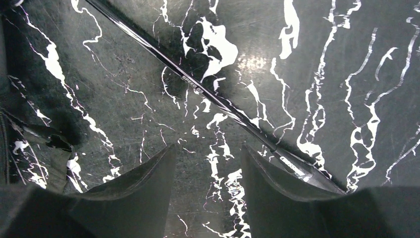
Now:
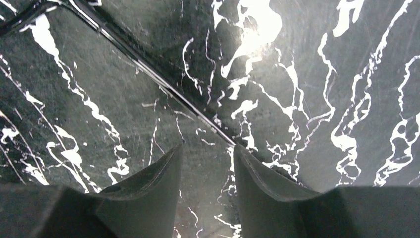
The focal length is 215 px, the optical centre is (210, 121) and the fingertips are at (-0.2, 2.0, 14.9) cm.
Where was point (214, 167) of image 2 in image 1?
[197, 174]
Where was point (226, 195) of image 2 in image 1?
[210, 202]
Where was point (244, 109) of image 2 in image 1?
[217, 120]
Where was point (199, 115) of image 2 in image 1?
[179, 126]
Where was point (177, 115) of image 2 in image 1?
[160, 126]
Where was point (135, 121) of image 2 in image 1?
[126, 133]
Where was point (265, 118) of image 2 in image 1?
[236, 128]
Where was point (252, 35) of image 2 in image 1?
[215, 60]
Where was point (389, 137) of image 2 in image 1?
[348, 143]
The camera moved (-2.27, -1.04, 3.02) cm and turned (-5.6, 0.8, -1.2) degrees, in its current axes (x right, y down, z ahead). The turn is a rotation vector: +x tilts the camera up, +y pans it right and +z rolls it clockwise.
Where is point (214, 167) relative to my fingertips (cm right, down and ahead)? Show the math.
In image 1: (197, 174)
Lens distortion: small
Without the rotation = (197, 174) rotated by (5.6, -0.8, 1.2) degrees = (193, 152)
Disparity in x = 193 - 214 = -21 px
Pixels from centre = 193 - 210 = -17 px
Depth = (focal length * move right - pixels from centre * move ahead) / disparity = (215 * (-2.27) - (-17) * 3.02) / (-21) = (-488.05 - (-51.34)) / (-21) = -436.71 / (-21) = 20.8 cm
Right of the camera = (x - centre x) * depth / focal length = (214 - 210) * 20.8 / 215 = 0.4 cm
Down from the camera = (y - centre y) * depth / focal length = (167 - 121) * 20.8 / 215 = 4.5 cm
From the fingertips = (right, down, depth) - fingertips = (0.4, 4.5, 20.8) - (-0.2, 2.0, 14.9) = (0.6, 2.5, 5.9) cm
Between the fingers? no
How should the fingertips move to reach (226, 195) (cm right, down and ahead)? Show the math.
In image 1: (210, 202)
Lens distortion: small
Without the rotation = (210, 202) rotated by (5.6, -0.8, 1.2) degrees = (206, 179)
Disparity in x = 206 - 226 = -20 px
Pixels from centre = 206 - 210 = -4 px
Depth = (focal length * move right - pixels from centre * move ahead) / disparity = (215 * (-2.27) - (-4) * 3.02) / (-20) = (-488.05 - (-12.08)) / (-20) = -475.97 / (-20) = 23.8 cm
Right of the camera = (x - centre x) * depth / focal length = (226 - 210) * 23.8 / 215 = 1.8 cm
Down from the camera = (y - centre y) * depth / focal length = (195 - 121) * 23.8 / 215 = 8.2 cm
From the fingertips = (right, down, depth) - fingertips = (1.8, 8.2, 23.8) - (-0.2, 2.0, 14.9) = (2.0, 6.2, 8.9) cm
Between the fingers? no
